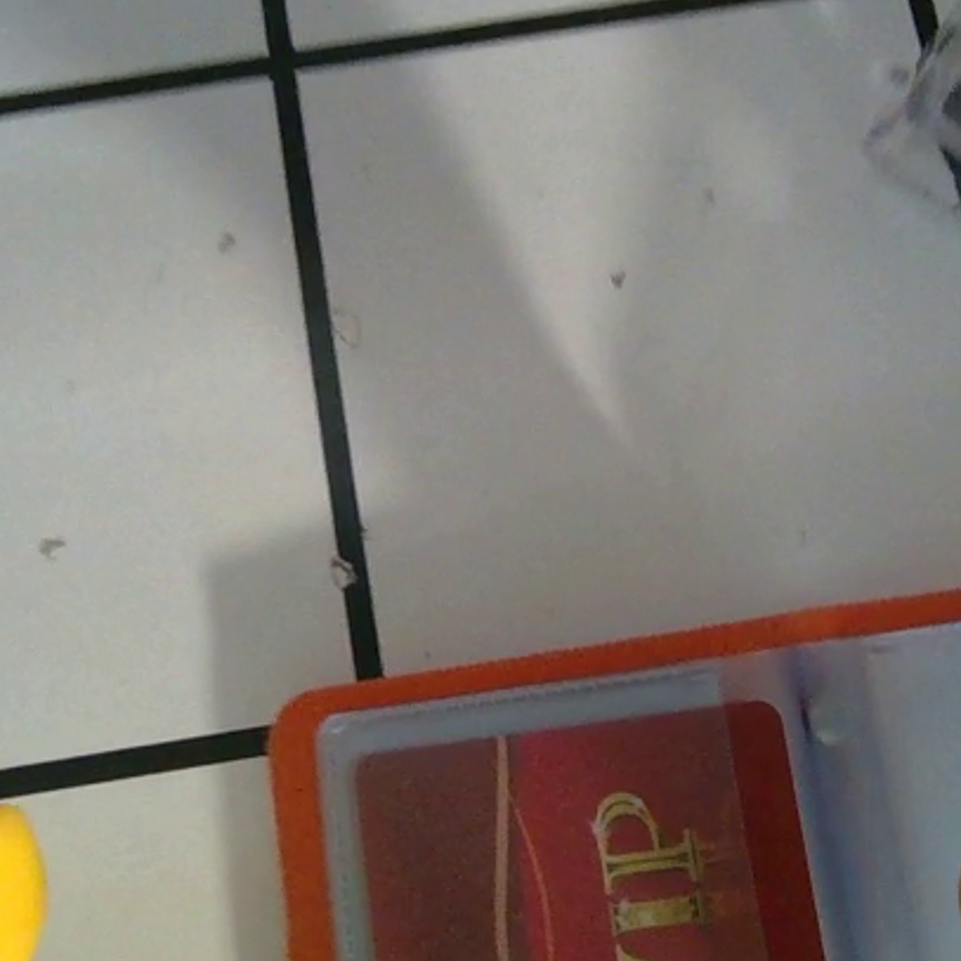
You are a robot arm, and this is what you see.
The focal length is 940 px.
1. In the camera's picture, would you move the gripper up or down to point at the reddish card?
down
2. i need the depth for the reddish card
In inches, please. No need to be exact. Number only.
5
